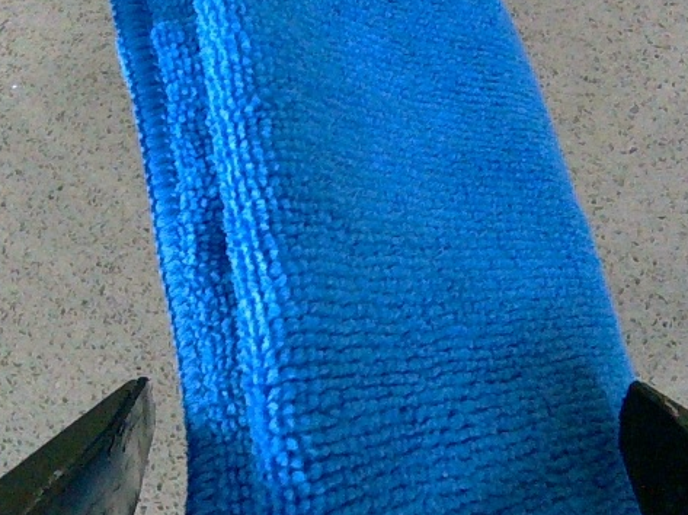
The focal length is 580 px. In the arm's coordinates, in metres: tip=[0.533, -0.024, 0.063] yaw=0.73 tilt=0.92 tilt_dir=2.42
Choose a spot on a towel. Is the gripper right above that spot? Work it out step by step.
Towel: pixel (406, 368)
Where the gripper would land: (377, 404)
Error right in the image ≈ 0.006 m
Error up in the image ≈ 0.002 m
Image right, in the arm's axes = (cos(yaw), sin(yaw)) = (cos(0.73), sin(0.73)) = (0.745, 0.667)
Image up, in the arm's axes = (-sin(yaw), cos(yaw)) = (-0.667, 0.745)
Move = error right · image right + error up · image up = 0.006 · (0.745, 0.667) + 0.002 · (-0.667, 0.745) = (0.003, 0.005) m
Target = tip + move = (0.533, -0.024) + (0.003, 0.005) = (0.536, -0.019) m
Length of the move = √(0.003² + 0.005²) = 0.006 m
Lined up (within 0.02 m)? 0.006 < 0.02, so yes
